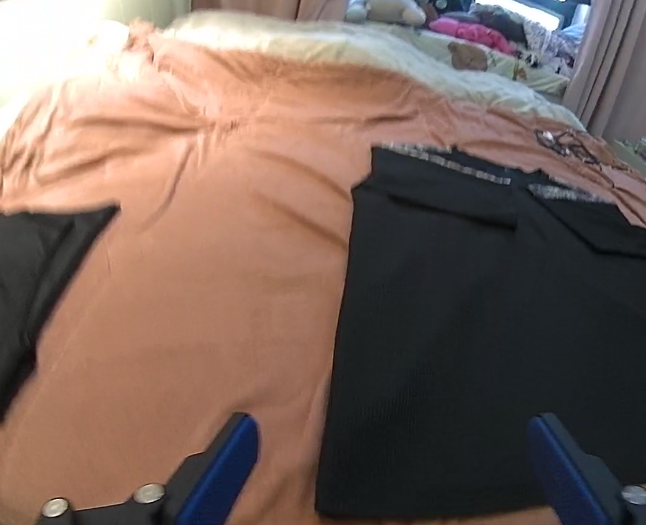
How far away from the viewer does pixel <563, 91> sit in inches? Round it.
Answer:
About 57 inches.
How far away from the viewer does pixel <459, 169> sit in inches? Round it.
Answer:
About 23 inches.
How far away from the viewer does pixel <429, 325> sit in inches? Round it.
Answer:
About 11 inches.
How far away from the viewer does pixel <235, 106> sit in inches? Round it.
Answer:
About 30 inches.
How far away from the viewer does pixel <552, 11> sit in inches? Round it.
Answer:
About 70 inches.
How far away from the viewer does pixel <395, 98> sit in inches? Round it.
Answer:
About 35 inches.
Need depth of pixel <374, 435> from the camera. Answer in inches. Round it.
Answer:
About 8 inches.
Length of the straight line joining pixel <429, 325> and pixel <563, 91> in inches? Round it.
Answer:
About 73 inches.
